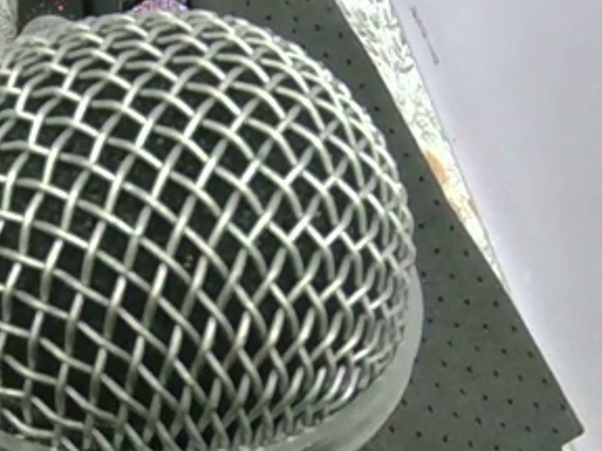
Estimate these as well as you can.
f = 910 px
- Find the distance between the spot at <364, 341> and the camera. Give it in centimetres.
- 8.3 cm
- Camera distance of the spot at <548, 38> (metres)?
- 0.762 m
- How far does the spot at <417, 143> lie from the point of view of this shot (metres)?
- 0.719 m
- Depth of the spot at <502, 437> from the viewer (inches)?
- 24.0 in
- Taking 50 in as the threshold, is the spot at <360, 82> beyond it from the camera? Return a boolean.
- False
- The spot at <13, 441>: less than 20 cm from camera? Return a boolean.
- True
